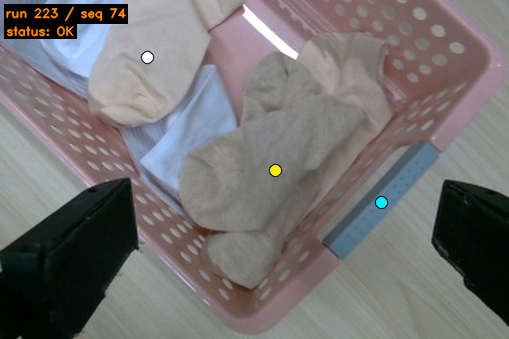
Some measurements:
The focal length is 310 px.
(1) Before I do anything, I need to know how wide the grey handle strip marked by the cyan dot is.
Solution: Roughly 0.5 inches.
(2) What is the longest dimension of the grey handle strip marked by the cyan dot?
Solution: Roughly 3.1 inches.
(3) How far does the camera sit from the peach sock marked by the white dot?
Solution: Roughly 8.9 inches.
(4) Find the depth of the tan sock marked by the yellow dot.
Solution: Roughly 8.1 inches.
